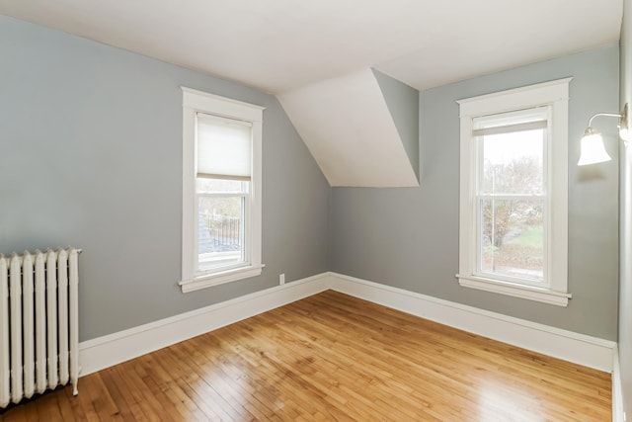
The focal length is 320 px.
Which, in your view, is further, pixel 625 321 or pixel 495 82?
pixel 495 82

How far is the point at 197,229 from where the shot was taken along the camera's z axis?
10.1ft

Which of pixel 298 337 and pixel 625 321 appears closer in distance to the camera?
pixel 625 321

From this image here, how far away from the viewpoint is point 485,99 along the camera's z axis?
303 centimetres

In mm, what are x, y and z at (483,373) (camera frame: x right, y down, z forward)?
(1296, 1253, 2453)

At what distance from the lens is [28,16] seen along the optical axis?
81.7 inches

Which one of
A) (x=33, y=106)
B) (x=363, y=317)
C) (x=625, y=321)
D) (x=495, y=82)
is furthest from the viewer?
(x=363, y=317)

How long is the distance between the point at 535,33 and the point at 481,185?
1.37 m

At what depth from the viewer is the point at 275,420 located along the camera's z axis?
6.38ft

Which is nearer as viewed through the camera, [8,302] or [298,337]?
[8,302]

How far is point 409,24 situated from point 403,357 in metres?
2.56

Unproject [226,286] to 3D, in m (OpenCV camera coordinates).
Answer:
(-0.94, 0.79, 3.33)

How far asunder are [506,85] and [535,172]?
2.77 ft

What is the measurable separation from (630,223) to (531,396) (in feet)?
4.53

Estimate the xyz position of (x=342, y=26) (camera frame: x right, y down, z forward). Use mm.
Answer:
(179, -1265, 2172)

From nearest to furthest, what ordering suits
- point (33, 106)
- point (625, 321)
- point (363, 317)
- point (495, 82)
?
point (625, 321)
point (33, 106)
point (495, 82)
point (363, 317)

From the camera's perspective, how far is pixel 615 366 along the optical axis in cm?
234

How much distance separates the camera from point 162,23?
7.05ft

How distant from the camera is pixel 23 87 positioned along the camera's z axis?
7.01 ft

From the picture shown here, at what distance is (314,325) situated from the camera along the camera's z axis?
131 inches

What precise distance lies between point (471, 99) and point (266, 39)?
6.73ft

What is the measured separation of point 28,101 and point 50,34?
20.1 inches

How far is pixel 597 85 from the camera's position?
248 cm
